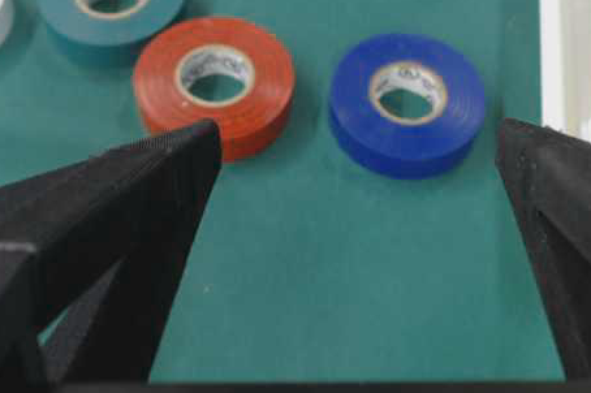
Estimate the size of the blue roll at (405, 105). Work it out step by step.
Actual size ≈ 7.1 cm
Edge pixels: (332, 81), (478, 130)
Size in the image = √((478 − 332)² + (130 − 81)²) = 154 px
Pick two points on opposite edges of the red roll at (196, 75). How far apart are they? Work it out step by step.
Actual size ≈ 7.4 cm
Edge pixels: (141, 54), (288, 112)
Size in the image = √((288 − 141)² + (112 − 54)²) = 158 px
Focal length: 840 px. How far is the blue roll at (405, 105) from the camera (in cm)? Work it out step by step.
Depth = focal length × actual size ÷ size in the image = 840 × 7.1 ÷ 154 = 38.7 cm
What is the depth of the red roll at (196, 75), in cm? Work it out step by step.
Depth = focal length × actual size ÷ size in the image = 840 × 7.4 ÷ 158 = 39.3 cm
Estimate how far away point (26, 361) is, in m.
0.09
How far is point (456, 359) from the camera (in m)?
0.34
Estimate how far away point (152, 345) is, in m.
0.12
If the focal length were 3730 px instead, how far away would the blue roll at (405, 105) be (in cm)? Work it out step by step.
Depth = focal length × actual size ÷ size in the image = 3730 × 7.1 ÷ 154 = 172.0 cm
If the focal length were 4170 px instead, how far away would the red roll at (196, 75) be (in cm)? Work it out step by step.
Depth = focal length × actual size ÷ size in the image = 4170 × 7.4 ÷ 158 = 195.3 cm
